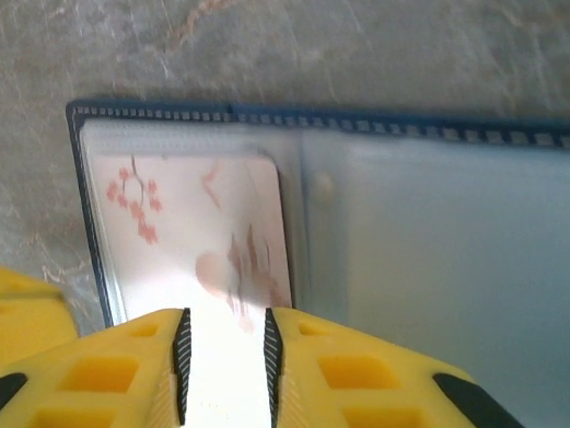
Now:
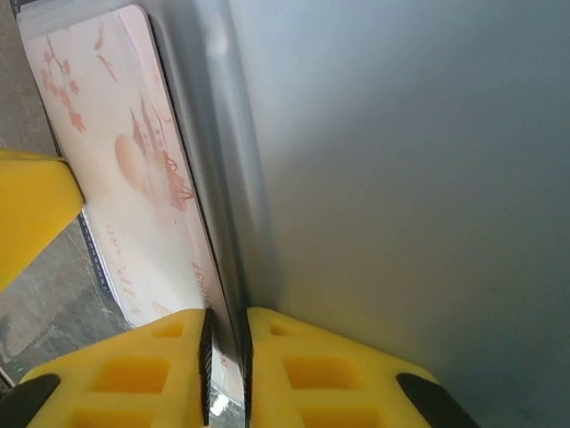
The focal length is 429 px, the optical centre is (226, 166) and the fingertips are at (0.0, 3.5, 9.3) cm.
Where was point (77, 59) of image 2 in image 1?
[169, 184]
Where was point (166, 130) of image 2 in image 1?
[274, 258]
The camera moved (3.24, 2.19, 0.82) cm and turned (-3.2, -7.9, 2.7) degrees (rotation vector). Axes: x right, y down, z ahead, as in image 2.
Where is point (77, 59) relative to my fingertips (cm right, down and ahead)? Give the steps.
In image 1: (169, 184)
Lens distortion: small
Corrected for the turn = (169, 184) rotated by (3.2, 7.9, -2.7) degrees = (229, 161)
Disparity in x = 229 - 77 = 152 px
Pixels from centre = 229 - 226 = 3 px
Depth = (focal length · move right - pixels from centre · move ahead) / disparity = (429 · 3.24 - 3 · 0.82) / 152 = (1389.96 - 2.46) / 152 = 1387.5 / 152 = 9.1 cm
Right of the camera = (x - centre x) · depth / focal length = (77 - 226) · 9.1 / 429 = -3.2 cm
Down from the camera = (y - centre y) · depth / focal length = (59 - 166) · 9.1 / 429 = -2.3 cm
Offset = (right, down, depth) - fingertips = (-3.2, -2.3, 9.1) - (0.0, 3.5, 9.3) = (-3.2, -5.8, -0.2) cm
Would the fingertips close on that exact spot? no
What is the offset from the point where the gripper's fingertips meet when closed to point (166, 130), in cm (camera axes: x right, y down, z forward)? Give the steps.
In image 1: (274, 258)
Lens distortion: small
Corrected for the turn = (274, 258) rotated by (3.2, 7.9, -2.7) degrees = (338, 231)
Disparity in x = 338 - 166 = 172 px
Pixels from centre = 338 - 226 = 112 px
Depth = (focal length · move right - pixels from centre · move ahead) / disparity = (429 · 3.24 - 112 · 0.82) / 172 = (1389.96 - 91.84) / 172 = 1298.12 / 172 = 7.5 cm
Right of the camera = (x - centre x) · depth / focal length = (166 - 226) · 7.5 / 429 = -1.0 cm
Down from the camera = (y - centre y) · depth / focal length = (130 - 166) · 7.5 / 429 = -0.6 cm
Offset = (right, down, depth) - fingertips = (-1.0, -0.6, 7.5) - (0.0, 3.5, 9.3) = (-1.0, -4.1, -1.8) cm
Would the fingertips close on that exact spot? no
